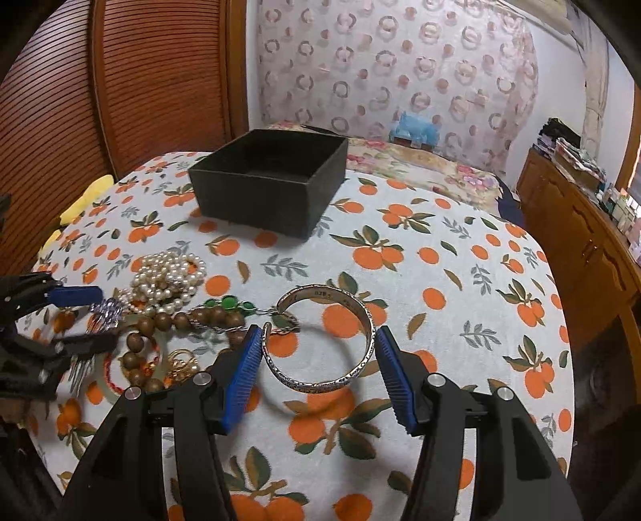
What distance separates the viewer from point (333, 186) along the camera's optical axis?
9.83 inches

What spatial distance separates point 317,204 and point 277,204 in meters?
0.04

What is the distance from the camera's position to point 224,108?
1.05 metres

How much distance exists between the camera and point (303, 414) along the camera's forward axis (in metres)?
0.12

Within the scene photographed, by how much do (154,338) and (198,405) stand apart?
115 millimetres

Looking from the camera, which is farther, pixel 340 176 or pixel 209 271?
pixel 340 176

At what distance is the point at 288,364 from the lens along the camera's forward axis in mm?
144

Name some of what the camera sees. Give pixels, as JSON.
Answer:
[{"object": "bangle", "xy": [320, 339]}]

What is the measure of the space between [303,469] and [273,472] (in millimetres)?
17

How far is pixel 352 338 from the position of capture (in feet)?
0.52

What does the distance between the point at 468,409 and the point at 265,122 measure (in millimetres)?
2486

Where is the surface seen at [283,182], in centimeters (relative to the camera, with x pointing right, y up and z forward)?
(-2.7, 6.7, 17.8)

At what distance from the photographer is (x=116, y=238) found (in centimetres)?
22.1

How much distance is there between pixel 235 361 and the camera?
0.284 ft

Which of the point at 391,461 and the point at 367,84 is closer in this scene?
the point at 391,461

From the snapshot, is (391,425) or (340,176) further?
(340,176)

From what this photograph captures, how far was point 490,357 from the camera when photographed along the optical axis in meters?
0.14

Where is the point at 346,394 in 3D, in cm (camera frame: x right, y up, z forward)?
(1.6, -7.3, 13.2)
